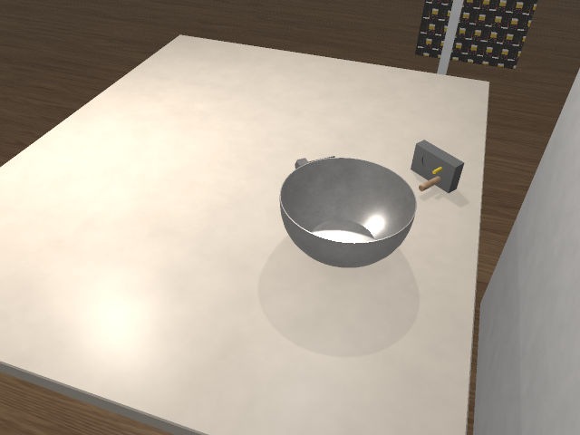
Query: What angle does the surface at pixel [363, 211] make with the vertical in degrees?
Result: 46 deg
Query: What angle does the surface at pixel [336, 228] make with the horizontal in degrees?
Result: 0 deg
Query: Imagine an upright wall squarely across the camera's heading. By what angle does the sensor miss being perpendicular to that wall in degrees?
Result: 49 deg
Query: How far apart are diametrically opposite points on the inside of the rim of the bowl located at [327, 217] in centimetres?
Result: 20.4 centimetres
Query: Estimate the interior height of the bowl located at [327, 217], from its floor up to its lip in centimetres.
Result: 9.6 centimetres
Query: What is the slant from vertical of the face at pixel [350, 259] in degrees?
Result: 15 deg
